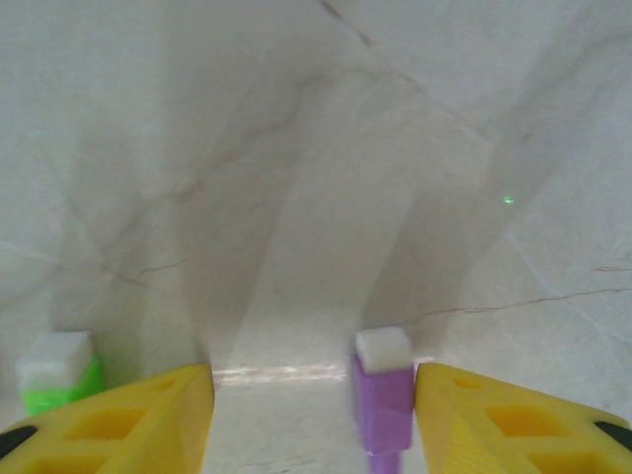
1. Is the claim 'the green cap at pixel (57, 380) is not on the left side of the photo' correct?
No.
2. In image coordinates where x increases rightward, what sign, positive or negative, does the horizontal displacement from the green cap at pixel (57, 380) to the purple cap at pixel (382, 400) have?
Positive.
